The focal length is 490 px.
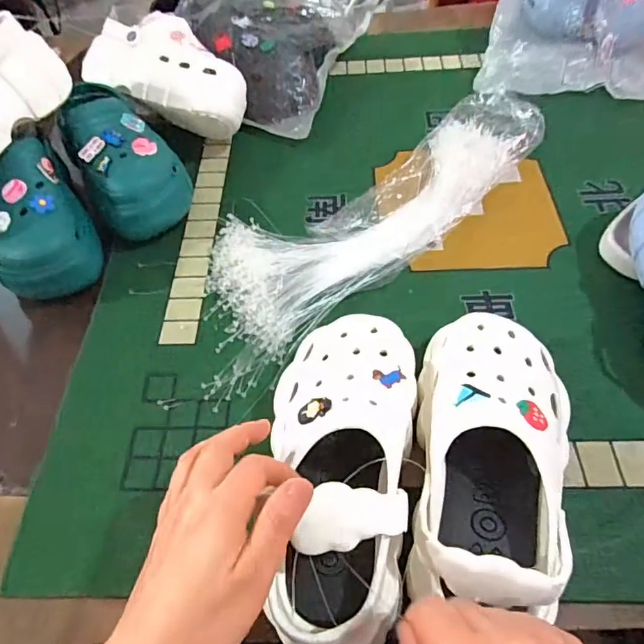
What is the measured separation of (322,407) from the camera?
1.195 ft

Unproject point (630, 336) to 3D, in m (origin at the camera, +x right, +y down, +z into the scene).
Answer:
(0.306, 0.015, 0.486)

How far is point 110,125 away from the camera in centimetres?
56.6

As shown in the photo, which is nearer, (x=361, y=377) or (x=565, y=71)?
(x=361, y=377)

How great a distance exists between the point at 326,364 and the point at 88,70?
0.560m

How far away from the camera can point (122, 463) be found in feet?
1.454

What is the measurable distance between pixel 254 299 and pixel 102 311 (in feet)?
0.550

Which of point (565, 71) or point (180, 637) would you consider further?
point (565, 71)

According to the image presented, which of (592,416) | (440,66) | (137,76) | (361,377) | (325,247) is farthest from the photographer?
(440,66)

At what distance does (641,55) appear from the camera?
71.4 cm

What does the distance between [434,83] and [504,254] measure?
35.4cm

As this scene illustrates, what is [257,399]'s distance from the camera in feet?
1.549

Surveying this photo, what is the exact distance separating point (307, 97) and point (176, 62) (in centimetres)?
18.4

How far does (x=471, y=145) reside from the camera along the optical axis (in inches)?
24.78

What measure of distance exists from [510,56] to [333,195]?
0.362 m

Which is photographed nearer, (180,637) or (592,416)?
(180,637)

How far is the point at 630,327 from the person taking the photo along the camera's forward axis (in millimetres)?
490

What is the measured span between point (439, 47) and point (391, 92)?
0.192 metres

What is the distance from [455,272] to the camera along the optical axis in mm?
554

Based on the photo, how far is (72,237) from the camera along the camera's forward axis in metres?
0.514

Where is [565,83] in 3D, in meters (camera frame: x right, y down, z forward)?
(0.350, -0.343, 0.704)

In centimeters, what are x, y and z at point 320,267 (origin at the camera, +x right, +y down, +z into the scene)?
(-0.1, -6.0, 53.5)

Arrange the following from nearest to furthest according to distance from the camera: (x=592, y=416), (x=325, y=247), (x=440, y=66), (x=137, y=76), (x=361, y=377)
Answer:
(x=361, y=377)
(x=592, y=416)
(x=325, y=247)
(x=137, y=76)
(x=440, y=66)
